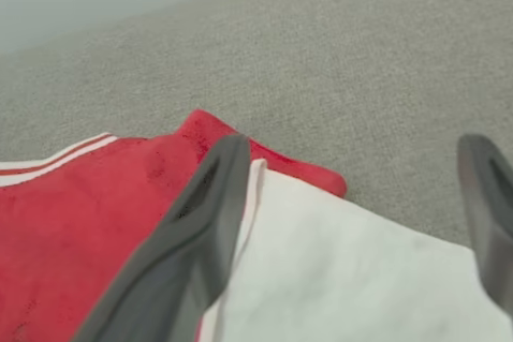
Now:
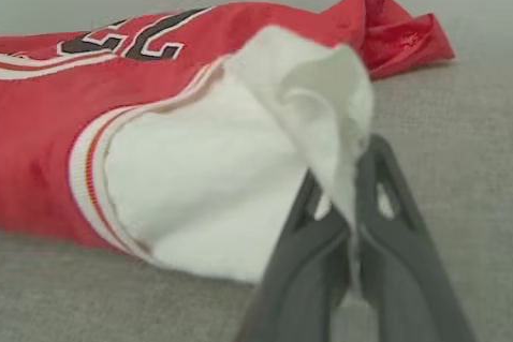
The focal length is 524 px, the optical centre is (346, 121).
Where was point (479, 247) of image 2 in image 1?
[294, 15]
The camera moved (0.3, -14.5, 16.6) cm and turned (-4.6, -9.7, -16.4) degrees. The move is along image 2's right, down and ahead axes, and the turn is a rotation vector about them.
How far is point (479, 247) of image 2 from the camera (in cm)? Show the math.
Match in image 1: (294, 15)
Lens distortion: small
With the camera's turn undone = (294, 15) rotated by (4.6, 9.7, 16.4) degrees = (421, -27)
Shift in y = -27 - 247 = -274 px
Pixels from centre = -27 - 121 = -148 px
Depth = (focal length × move down - pixels from centre × move ahead) / shift = (524 × (-14.5) - (-148) × 16.6) / (-274) = (-7598 - (-2456.8)) / (-274) = -5141.2 / (-274) = 18.8 cm
